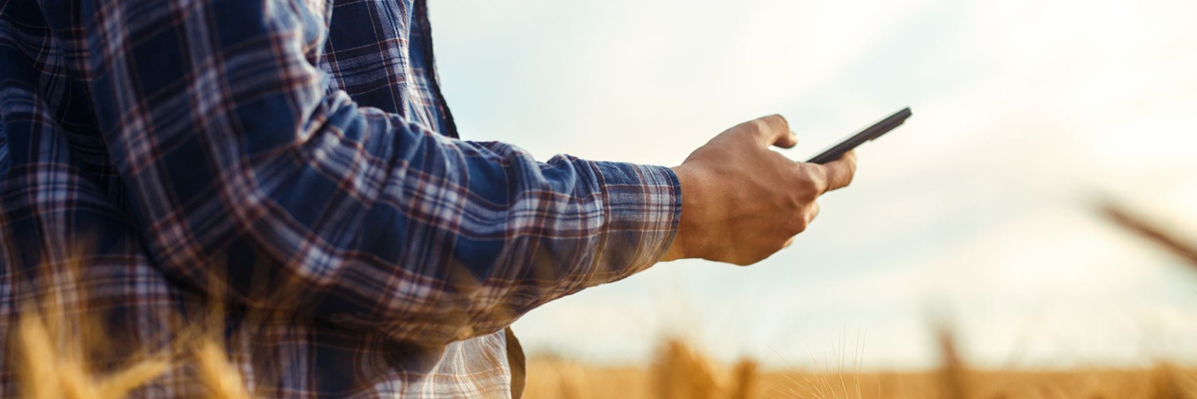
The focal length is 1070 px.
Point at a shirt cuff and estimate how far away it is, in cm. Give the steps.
Pixel: (638, 214)
Endpoints: (633, 274), (642, 166)
Span in the image = √((642 - 633)² + (274 - 166)²) = 108 px
Physical span ≈ 7.1 cm
Distance = focal length · physical span / span in the image = 1070 · 7.1 / 108 = 70.3 cm
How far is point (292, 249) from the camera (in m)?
0.583
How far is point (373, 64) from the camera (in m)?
0.764
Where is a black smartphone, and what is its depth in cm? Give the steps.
Pixel: (862, 137)
Endpoints: (808, 162), (910, 111)
Span in the image = √((910 - 808)² + (162 - 111)²) = 114 px
Physical span ≈ 9.9 cm
Distance = focal length · physical span / span in the image = 1070 · 9.9 / 114 = 92.9 cm
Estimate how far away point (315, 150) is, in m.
0.587
